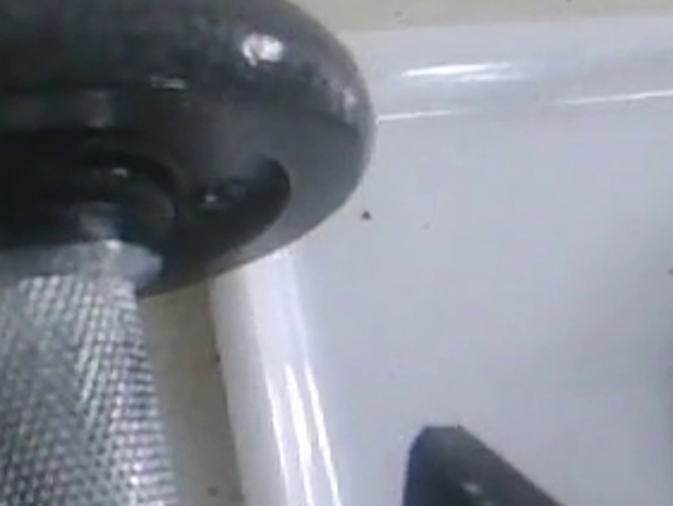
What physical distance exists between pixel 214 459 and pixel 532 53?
10.4 centimetres

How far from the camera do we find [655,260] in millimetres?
229

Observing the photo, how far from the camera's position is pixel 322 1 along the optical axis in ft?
0.759

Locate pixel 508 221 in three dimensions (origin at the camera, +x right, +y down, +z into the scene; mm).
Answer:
(32, -6, 226)

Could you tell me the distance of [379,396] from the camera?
20.7 cm

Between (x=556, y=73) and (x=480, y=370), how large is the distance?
0.064 metres

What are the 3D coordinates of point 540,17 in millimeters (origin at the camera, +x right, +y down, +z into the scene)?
(40, -47, 244)

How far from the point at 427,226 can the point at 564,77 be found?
0.045m

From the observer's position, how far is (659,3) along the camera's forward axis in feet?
0.823

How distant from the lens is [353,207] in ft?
0.718

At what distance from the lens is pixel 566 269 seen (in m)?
0.225

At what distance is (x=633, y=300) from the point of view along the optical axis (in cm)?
22.5

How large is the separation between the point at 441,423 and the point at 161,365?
0.050m

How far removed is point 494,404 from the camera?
212 mm

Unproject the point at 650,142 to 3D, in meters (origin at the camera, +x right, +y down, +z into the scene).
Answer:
(0.060, -0.021, 0.238)

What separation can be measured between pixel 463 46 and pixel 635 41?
0.036 m

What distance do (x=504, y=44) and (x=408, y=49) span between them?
0.065 ft

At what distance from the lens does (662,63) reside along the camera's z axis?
0.245 m
